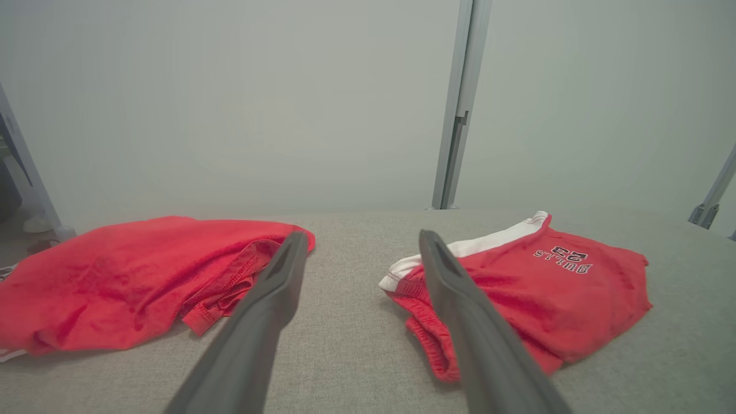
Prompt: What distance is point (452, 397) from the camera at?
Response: 19.6 cm from the camera.

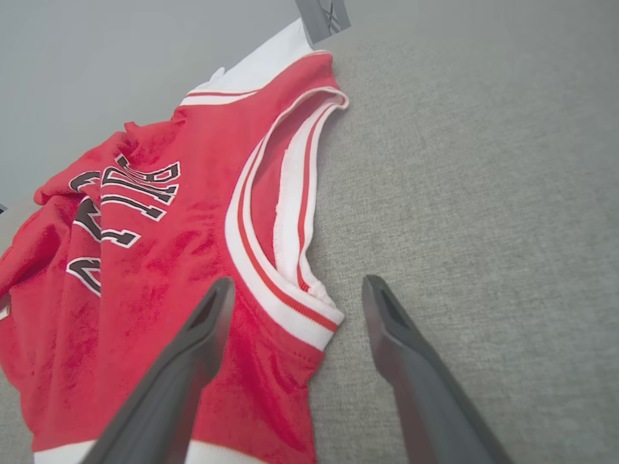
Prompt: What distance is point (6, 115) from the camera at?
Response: 63.3 cm from the camera.

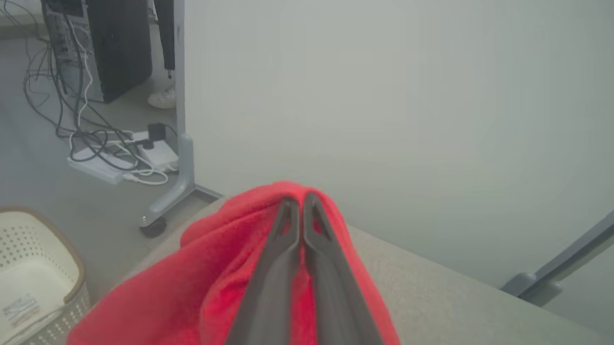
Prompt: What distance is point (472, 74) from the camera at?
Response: 43.8 cm from the camera.

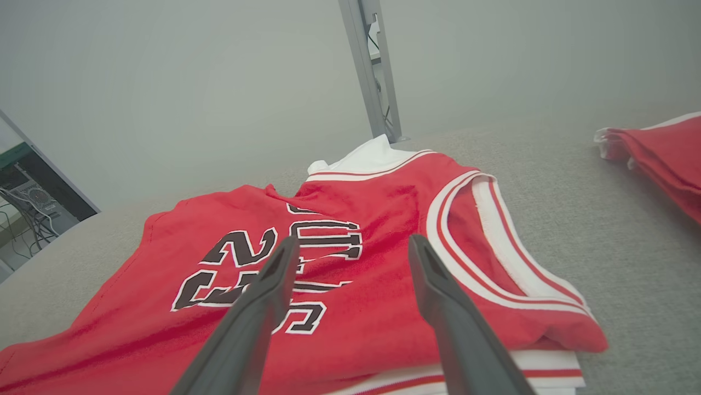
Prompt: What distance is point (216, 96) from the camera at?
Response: 64.0 cm from the camera.

